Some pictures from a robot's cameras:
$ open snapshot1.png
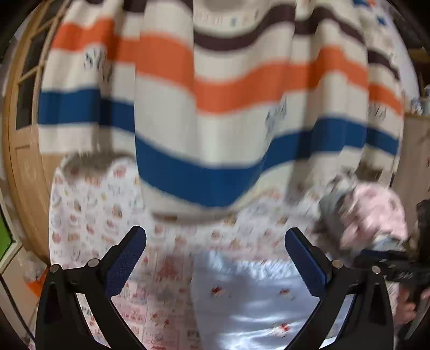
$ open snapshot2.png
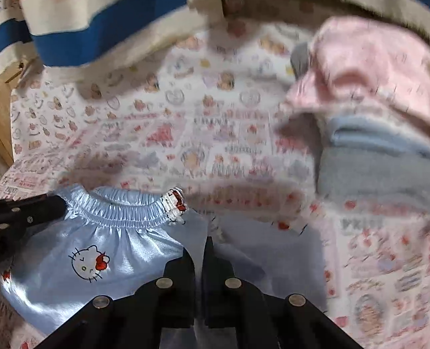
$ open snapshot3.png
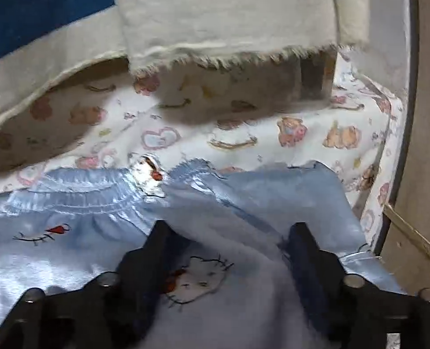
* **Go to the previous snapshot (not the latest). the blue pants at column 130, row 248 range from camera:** 12.5 centimeters
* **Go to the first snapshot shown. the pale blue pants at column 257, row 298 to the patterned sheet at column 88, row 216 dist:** 42.0 centimeters
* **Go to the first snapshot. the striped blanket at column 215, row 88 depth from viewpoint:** 23.7 centimeters
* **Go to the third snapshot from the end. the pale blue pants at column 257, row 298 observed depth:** 20.7 centimeters
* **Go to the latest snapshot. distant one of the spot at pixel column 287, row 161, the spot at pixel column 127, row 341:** The spot at pixel column 287, row 161
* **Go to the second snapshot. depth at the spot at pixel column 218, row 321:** 6.2 centimeters
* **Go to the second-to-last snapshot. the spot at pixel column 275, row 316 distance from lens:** 6.3 centimeters
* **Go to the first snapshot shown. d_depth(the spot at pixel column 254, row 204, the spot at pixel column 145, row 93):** 16.9 centimeters
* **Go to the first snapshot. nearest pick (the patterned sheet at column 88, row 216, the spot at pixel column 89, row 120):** The spot at pixel column 89, row 120
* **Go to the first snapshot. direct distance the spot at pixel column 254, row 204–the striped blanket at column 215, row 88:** 24.8 centimeters
